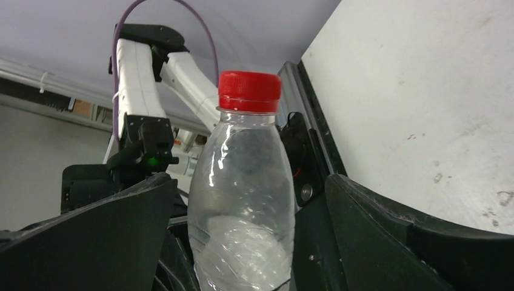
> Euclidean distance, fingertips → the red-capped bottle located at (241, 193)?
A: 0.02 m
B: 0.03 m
B
